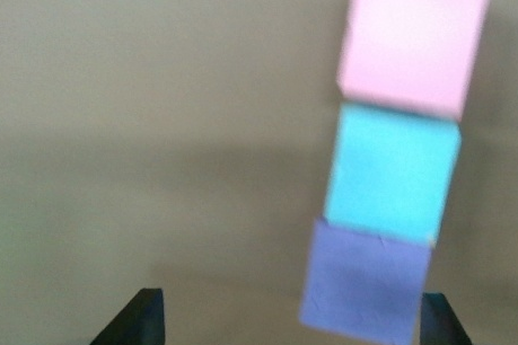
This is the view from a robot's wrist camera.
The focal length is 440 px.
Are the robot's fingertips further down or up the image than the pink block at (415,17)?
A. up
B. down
B
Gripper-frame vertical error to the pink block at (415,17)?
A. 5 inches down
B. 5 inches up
B
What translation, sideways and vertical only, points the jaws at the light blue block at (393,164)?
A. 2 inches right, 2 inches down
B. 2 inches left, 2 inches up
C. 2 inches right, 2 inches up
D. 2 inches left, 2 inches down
C
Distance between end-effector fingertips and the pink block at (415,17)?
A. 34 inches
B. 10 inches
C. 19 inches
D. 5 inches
D
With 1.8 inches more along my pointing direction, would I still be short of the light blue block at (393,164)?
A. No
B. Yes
B
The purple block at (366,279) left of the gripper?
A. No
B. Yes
A
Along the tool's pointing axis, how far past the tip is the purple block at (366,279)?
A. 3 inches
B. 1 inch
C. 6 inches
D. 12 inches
A
